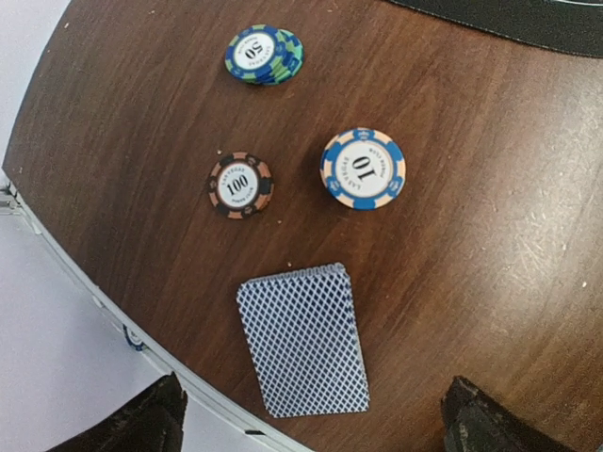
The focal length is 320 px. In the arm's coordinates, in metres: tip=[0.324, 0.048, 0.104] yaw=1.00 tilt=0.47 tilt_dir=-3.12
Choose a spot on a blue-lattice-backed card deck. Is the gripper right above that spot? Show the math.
Blue-lattice-backed card deck: at (298, 317)
Spot straight below the gripper: (350, 330)
Gap right in the picture ~ -0.029 m
Gap up in the picture ~ 0.005 m
Picture right, in the arm's axes = (cos(yaw), sin(yaw)) = (cos(1.00), sin(1.00)) = (0.540, 0.841)
Picture up, in the arm's axes = (-sin(yaw), cos(yaw)) = (-0.841, 0.540)
Move = gap right * picture right + gap up * picture up = -0.029 * (0.540, 0.841) + 0.005 * (-0.841, 0.540) = (-0.020, -0.022) m
Target = tip + move = (0.324, 0.048) + (-0.020, -0.022) = (0.304, 0.026) m
Distance to move = sqrt((-0.020)**2 + (-0.022)**2) = 0.030 m
Lined up (within 0.02 m)? 0.030 >= 0.02, so no
